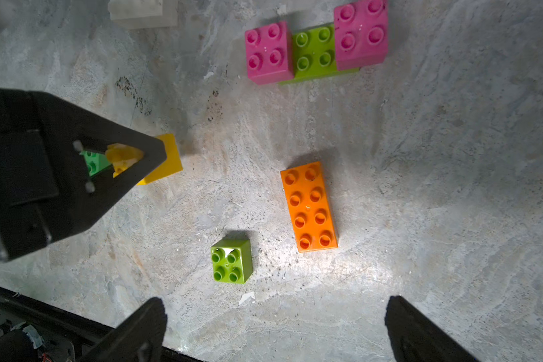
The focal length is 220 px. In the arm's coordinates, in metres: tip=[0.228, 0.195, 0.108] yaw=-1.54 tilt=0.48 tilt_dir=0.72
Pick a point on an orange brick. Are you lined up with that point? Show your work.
Orange brick: pixel (308, 207)
Spot straight below the gripper: (307, 240)
Offset right in the image ≈ -0.001 m
Offset up in the image ≈ 0.024 m
Image right, in the arm's axes = (cos(yaw), sin(yaw)) = (cos(-1.54), sin(-1.54)) = (0.031, -1.000)
Image up, in the arm's axes = (-sin(yaw), cos(yaw)) = (1.000, 0.031)
Move = offset right × image right + offset up × image up = -0.001 × (0.031, -1.000) + 0.024 × (1.000, 0.031) = (0.024, 0.002) m
Goal = tip + move = (0.228, 0.195) + (0.024, 0.002) = (0.252, 0.197) m
Distance to move = √(0.024² + 0.002²) = 0.024 m
Lined up (within 0.02 m)? 0.024 ≥ 0.02, so no
